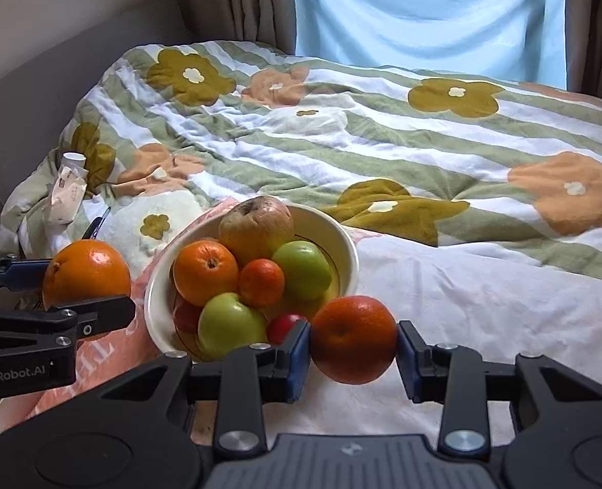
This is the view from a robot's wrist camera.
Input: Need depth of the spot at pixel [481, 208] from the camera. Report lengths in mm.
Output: 627 millimetres.
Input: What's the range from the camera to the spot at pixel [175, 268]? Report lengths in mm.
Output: 316 millimetres.
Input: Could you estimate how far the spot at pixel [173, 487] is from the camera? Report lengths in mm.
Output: 46 millimetres.
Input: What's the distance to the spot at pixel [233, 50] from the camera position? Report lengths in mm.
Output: 1386 millimetres.
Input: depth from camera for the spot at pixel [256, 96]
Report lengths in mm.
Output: 1190 millimetres.
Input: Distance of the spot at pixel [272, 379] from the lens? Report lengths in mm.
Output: 96 millimetres.
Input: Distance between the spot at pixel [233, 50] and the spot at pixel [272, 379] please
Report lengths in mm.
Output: 1547 millimetres.
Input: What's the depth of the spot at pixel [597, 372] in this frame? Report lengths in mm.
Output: 226 millimetres.
